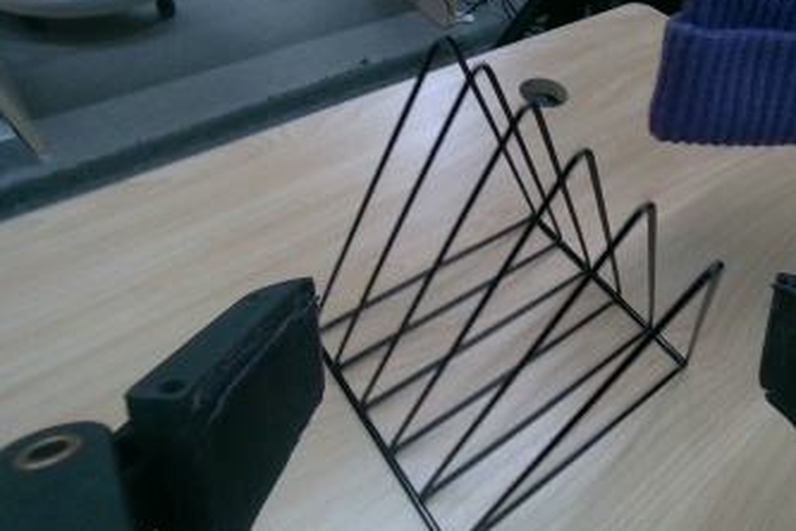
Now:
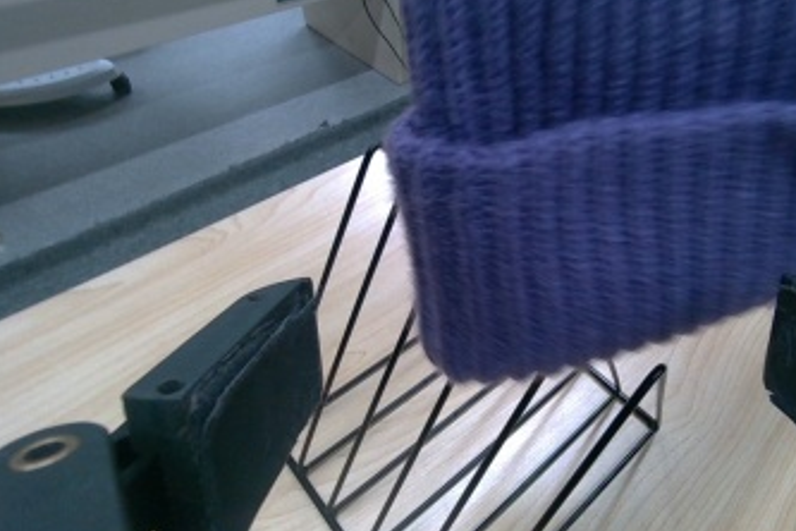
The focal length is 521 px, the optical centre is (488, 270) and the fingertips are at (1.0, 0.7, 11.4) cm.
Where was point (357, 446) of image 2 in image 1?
[390, 351]
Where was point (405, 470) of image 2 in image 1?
[434, 378]
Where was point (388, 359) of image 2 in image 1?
[425, 275]
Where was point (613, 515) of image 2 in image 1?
[635, 439]
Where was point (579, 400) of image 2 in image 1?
[609, 332]
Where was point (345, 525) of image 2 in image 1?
[375, 420]
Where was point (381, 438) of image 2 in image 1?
[413, 347]
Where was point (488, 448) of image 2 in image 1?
[508, 373]
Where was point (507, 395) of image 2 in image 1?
[539, 320]
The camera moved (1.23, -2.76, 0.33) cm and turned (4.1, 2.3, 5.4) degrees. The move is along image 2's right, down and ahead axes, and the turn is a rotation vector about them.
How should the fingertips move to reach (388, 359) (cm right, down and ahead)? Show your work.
Match in image 1: (425, 275)
Lens distortion: small
Without the rotation = (425, 275) rotated by (-4.1, -2.3, -5.4) degrees = (406, 319)
Disparity in y = 319 - 359 = -40 px
Pixels from centre = 319 - 270 = 49 px
Depth = (focal length * move down - pixels from centre * move ahead) / disparity = (521 * (-2.76) - 49 * 0.33) / (-40) = (-1437.96 - 16.17) / (-40) = -1454.13 / (-40) = 36.4 cm
Right of the camera = (x - centre x) * depth / focal length = (388 - 488) * 36.4 / 521 = -7.0 cm
Down from the camera = (y - centre y) * depth / focal length = (359 - 270) * 36.4 / 521 = 6.2 cm
From the fingertips = (right, down, depth) - fingertips = (-7.0, 6.2, 36.4) - (1.0, 0.7, 11.4) = (-8.0, 5.5, 25.0) cm
Would closing now pinch that exact spot? no
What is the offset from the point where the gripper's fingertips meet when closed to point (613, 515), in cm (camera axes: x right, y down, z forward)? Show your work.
Match in image 1: (635, 439)
Lens distortion: small
Without the rotation = (635, 439) rotated by (-4.1, -2.3, -5.4) degrees = (633, 465)
Disparity in y = 465 - 515 = -50 px
Pixels from centre = 465 - 270 = 195 px
Depth = (focal length * move down - pixels from centre * move ahead) / disparity = (521 * (-2.76) - 195 * 0.33) / (-50) = (-1437.96 - 64.35) / (-50) = -1502.31 / (-50) = 30.0 cm
Right of the camera = (x - centre x) * depth / focal length = (613 - 488) * 30.0 / 521 = 7.2 cm
Down from the camera = (y - centre y) * depth / focal length = (515 - 270) * 30.0 / 521 = 14.1 cm
From the fingertips = (right, down, depth) - fingertips = (7.2, 14.1, 30.0) - (1.0, 0.7, 11.4) = (6.2, 13.4, 18.6) cm
Would closing now pinch that exact spot? no
